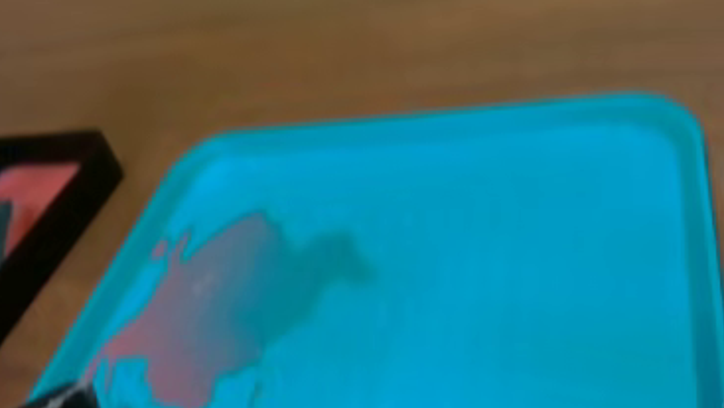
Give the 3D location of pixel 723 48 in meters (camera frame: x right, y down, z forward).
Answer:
(0.259, -0.112, 0.436)

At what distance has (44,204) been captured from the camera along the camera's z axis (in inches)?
24.26

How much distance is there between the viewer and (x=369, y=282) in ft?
1.339

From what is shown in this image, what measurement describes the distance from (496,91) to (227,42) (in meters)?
0.362

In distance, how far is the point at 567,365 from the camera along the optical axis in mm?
321

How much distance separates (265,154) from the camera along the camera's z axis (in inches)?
21.51

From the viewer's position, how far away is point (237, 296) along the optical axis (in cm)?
44.3

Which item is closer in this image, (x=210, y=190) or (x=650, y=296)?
(x=650, y=296)

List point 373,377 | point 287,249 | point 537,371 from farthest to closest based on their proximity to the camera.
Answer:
point 287,249
point 373,377
point 537,371

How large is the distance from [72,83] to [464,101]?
536 millimetres

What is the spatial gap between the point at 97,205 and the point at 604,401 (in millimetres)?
451

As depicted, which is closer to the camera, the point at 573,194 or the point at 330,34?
the point at 573,194

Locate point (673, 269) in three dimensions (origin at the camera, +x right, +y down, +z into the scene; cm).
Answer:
(16.8, 3.5, 33.5)

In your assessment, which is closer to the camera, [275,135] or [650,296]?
[650,296]

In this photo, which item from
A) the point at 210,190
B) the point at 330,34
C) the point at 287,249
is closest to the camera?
the point at 287,249

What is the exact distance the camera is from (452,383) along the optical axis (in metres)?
0.339

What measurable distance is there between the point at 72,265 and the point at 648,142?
0.452m

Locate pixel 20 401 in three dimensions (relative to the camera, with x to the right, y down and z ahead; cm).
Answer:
(-23.1, 13.4, 45.4)

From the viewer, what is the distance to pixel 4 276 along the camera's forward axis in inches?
19.78

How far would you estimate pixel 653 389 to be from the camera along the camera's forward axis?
0.297m

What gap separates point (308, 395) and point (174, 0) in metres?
0.577

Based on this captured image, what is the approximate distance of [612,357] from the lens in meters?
0.315

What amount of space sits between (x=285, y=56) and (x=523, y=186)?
33.9 centimetres
